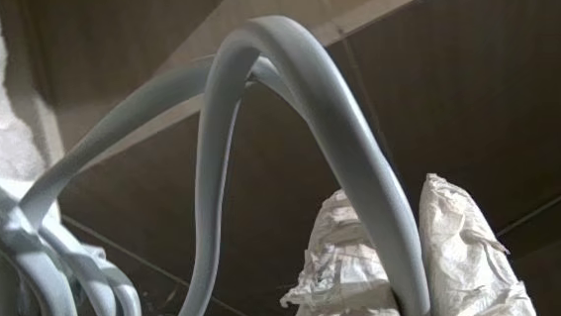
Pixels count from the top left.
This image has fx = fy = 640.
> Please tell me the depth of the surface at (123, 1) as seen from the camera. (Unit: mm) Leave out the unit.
673
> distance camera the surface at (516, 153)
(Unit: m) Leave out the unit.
0.809
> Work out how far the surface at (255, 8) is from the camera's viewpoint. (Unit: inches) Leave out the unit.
24.7
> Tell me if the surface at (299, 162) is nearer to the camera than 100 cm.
Yes.
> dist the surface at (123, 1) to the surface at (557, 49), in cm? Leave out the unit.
44.6
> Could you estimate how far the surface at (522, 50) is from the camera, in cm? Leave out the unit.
64.1
